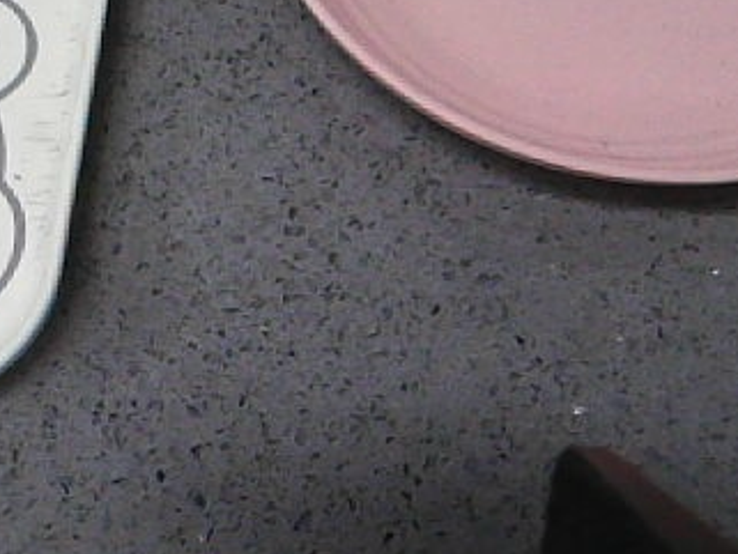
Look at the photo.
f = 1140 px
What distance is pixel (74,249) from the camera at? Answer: 10.6 in.
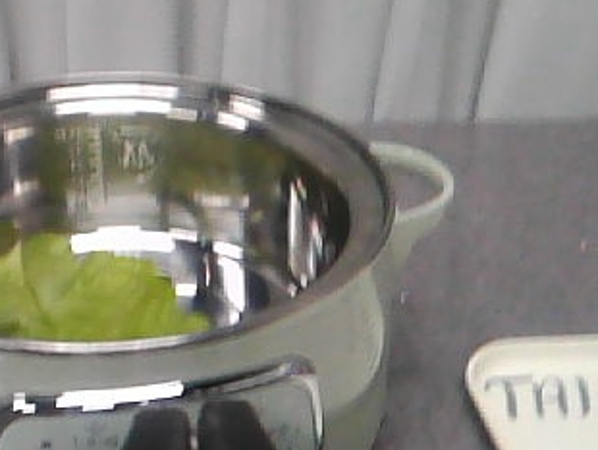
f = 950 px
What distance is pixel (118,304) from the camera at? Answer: 16.7 in.
